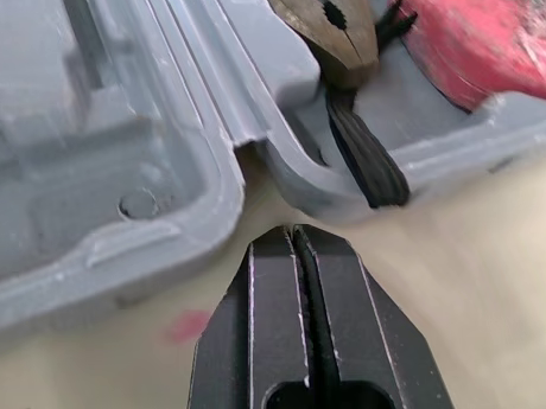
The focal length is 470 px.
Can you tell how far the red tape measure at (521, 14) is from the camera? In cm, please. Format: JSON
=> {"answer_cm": 12.1}
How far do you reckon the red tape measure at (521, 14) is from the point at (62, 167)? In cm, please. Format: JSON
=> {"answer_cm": 11.8}
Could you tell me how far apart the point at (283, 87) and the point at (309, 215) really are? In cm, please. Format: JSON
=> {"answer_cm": 3.0}
